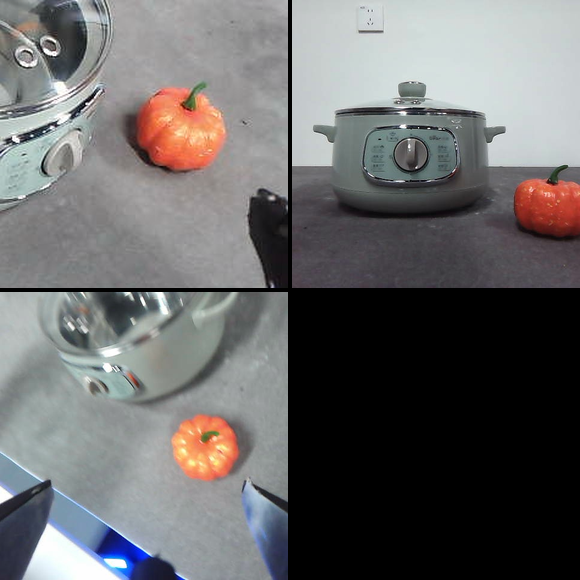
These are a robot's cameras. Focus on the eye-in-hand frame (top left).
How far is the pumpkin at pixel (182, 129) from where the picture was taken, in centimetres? It's about 50 centimetres away.
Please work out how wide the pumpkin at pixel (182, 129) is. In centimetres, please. 8 centimetres wide.
